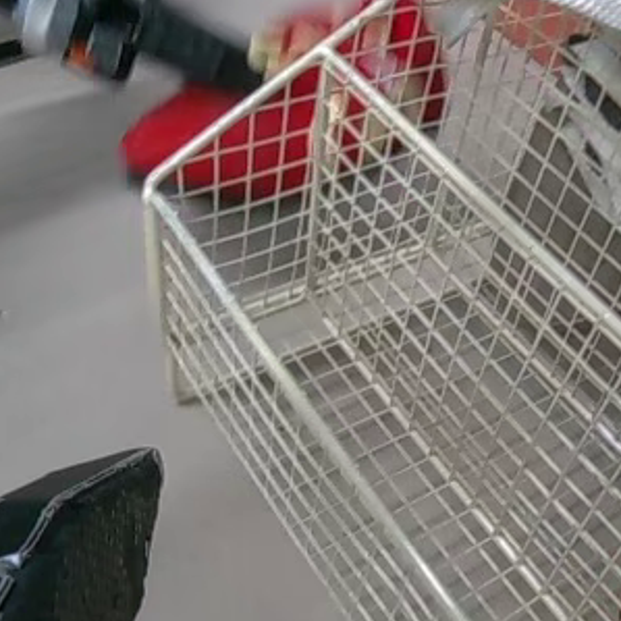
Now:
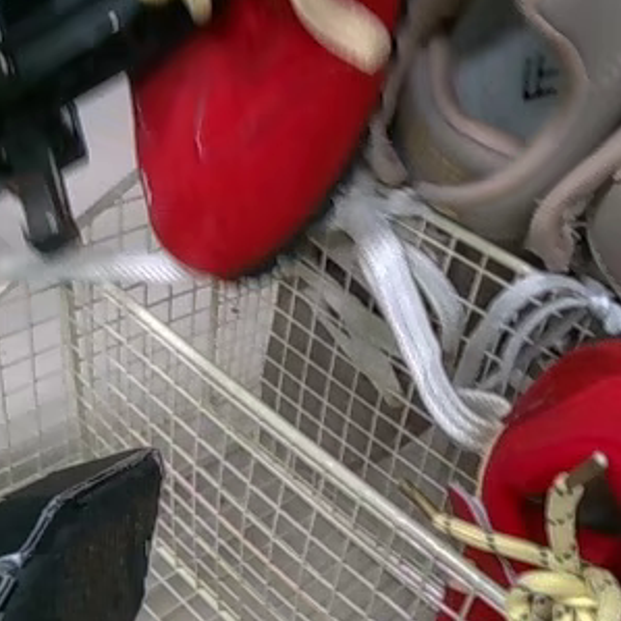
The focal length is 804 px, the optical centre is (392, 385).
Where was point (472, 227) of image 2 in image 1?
out of view
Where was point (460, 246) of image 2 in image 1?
out of view
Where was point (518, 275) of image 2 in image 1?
out of view
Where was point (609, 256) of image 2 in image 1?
out of view
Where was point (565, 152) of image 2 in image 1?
out of view
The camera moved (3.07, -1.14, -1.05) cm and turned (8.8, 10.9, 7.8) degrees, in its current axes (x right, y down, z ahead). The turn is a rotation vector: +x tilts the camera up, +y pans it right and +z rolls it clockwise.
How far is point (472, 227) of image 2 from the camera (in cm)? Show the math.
In image 1: out of view, so can't triangulate
Estimated depth ~ 23.8 cm
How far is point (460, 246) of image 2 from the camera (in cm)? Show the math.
In image 1: out of view, so can't triangulate
Estimated depth ~ 24.2 cm
